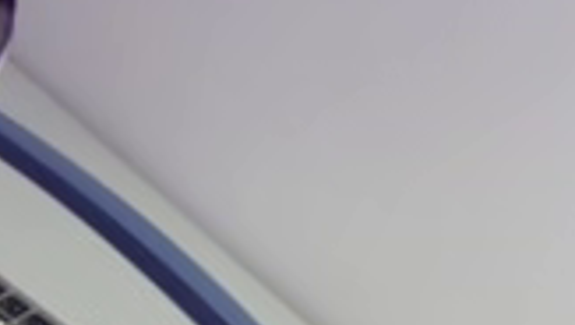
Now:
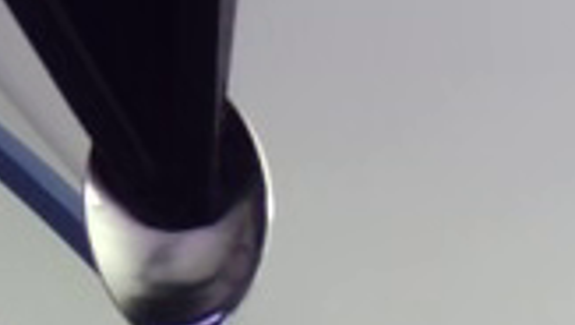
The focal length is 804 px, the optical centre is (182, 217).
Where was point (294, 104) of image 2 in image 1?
[306, 54]
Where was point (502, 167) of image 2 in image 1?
[513, 89]
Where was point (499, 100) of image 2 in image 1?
[502, 24]
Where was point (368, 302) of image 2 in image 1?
[401, 235]
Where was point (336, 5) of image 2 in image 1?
out of view
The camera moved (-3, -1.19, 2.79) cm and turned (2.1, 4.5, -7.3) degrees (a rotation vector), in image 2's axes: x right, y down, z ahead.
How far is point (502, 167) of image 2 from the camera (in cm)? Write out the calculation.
Same point in image 1: (513, 89)
Lens distortion: too large to triangulate
Estimated depth: about 71.3 cm
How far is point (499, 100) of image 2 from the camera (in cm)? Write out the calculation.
Same point in image 1: (502, 24)
Lens distortion: too large to triangulate
Estimated depth: about 71.7 cm
